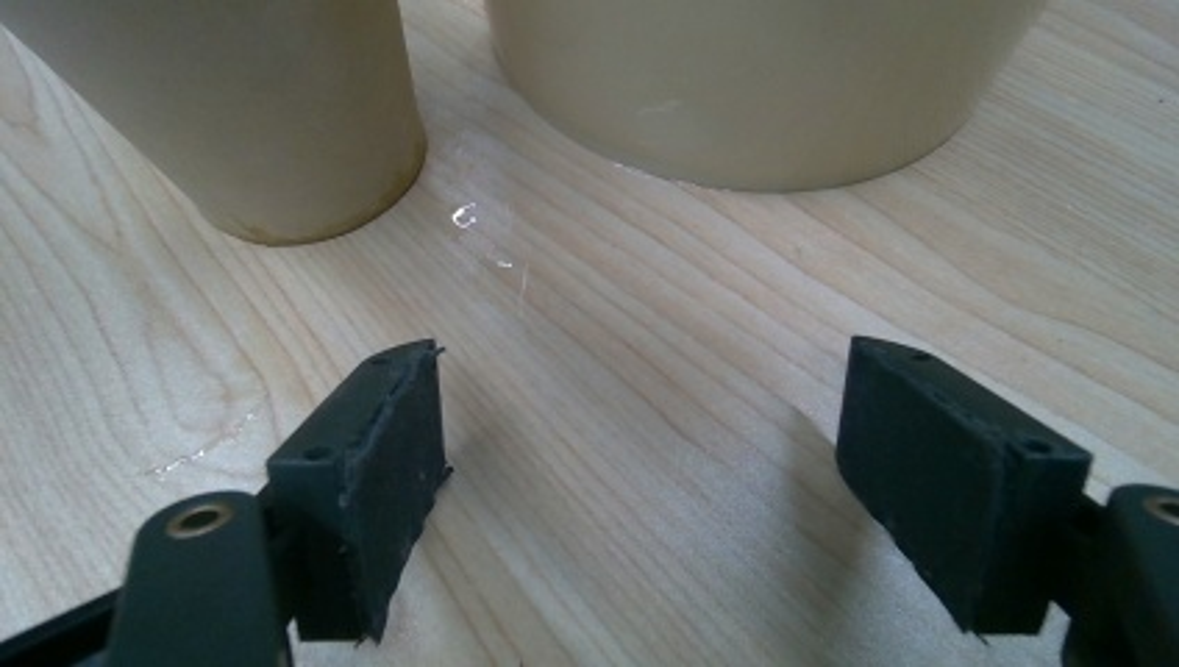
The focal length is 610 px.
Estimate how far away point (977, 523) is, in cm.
6.3
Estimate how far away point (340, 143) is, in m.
0.113
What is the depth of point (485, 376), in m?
0.113
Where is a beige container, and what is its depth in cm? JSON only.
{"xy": [752, 84], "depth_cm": 11.4}
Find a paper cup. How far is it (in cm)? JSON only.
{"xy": [237, 115], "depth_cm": 9.8}
